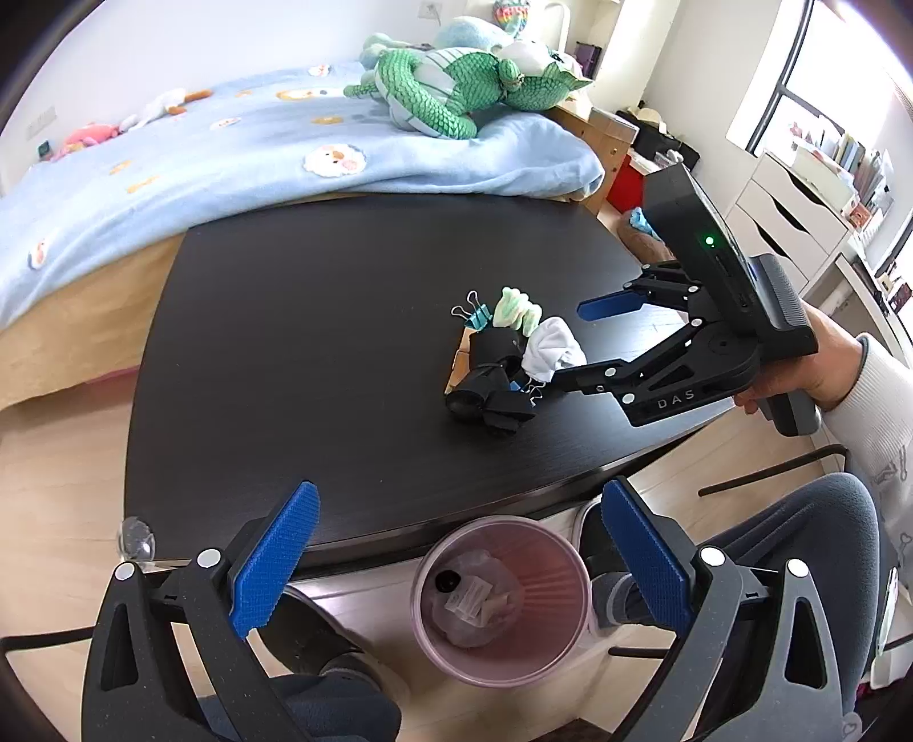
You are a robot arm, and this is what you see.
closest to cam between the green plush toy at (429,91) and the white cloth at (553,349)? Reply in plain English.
Comparing the green plush toy at (429,91) and the white cloth at (553,349), the smaller distance from the camera belongs to the white cloth.
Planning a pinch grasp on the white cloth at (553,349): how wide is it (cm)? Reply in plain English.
The estimated width of the white cloth at (553,349) is 4 cm.
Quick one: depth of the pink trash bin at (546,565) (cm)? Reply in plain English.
The range from the camera to the pink trash bin at (546,565) is 42 cm.
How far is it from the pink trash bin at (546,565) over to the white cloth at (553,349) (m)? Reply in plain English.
In the real scene, the pink trash bin at (546,565) and the white cloth at (553,349) are separated by 0.33 m, point to point.
